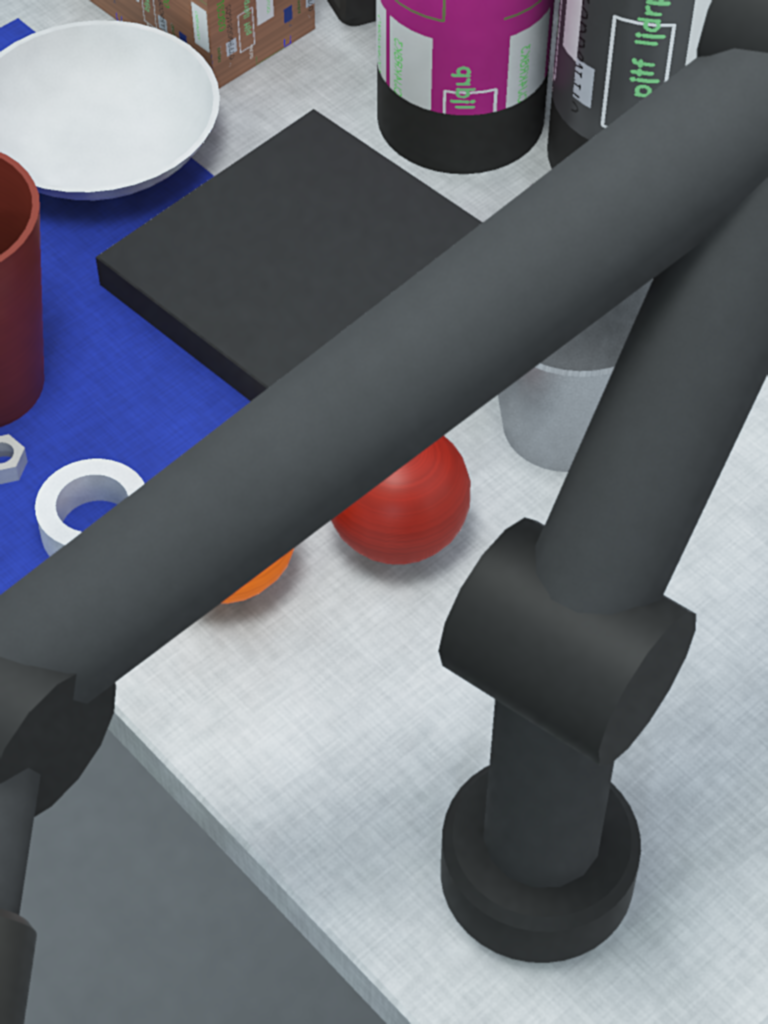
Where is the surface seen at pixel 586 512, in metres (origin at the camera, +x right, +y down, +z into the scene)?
(0.063, 0.000, 0.631)

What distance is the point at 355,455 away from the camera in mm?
603

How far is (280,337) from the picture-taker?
0.942 m

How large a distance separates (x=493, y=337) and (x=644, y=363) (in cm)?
5.2

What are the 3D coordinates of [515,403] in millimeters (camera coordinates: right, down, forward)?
(58, -48, 892)

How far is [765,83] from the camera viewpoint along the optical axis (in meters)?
0.572

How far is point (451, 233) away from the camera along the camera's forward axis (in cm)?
98.3

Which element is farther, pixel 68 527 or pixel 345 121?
pixel 345 121

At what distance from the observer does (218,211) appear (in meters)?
0.992

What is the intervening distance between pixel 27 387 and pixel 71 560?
321 mm

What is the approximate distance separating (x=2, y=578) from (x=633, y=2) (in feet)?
1.257

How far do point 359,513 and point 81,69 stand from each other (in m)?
0.349

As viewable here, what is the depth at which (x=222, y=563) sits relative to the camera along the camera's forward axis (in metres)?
0.614

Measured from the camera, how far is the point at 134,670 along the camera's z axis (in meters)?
0.858

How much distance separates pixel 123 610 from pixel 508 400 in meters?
0.321

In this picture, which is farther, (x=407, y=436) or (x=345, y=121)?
(x=345, y=121)

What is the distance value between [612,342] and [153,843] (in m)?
1.015

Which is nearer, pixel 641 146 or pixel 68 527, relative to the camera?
pixel 641 146

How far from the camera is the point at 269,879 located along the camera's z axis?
807 millimetres

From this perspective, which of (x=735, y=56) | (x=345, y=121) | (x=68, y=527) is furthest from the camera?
(x=345, y=121)

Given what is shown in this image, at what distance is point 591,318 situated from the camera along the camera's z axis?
0.601 m

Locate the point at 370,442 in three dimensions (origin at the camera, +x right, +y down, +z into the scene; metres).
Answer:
(-0.004, -0.021, 0.602)

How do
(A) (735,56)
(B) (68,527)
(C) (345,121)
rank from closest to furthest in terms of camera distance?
(A) (735,56) < (B) (68,527) < (C) (345,121)
